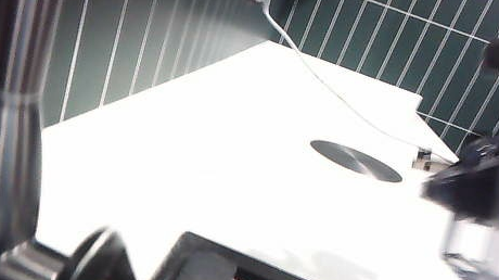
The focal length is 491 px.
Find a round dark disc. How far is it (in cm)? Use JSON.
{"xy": [355, 159], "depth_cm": 86.3}
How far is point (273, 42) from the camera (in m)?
1.820
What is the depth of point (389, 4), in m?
1.718
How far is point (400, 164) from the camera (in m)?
0.937
